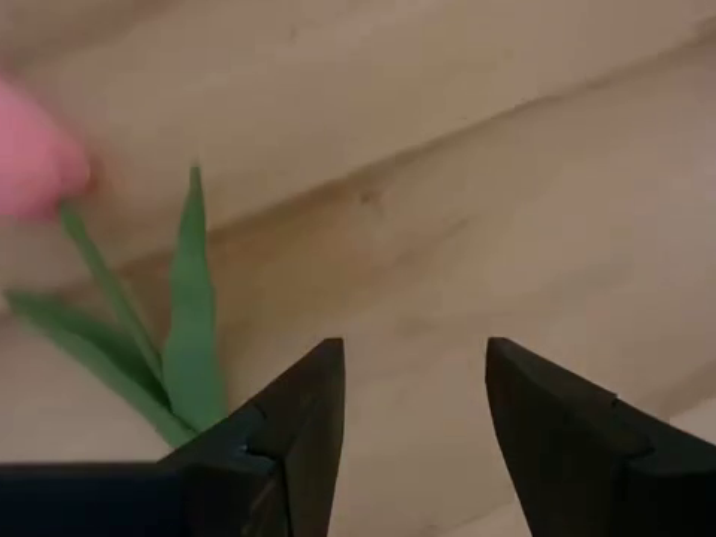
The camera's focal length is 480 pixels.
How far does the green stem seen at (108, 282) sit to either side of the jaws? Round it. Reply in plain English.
That's 0.10 m to the left.
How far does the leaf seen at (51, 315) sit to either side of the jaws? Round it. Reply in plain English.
That's 0.12 m to the left.
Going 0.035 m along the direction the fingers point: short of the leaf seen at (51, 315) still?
yes
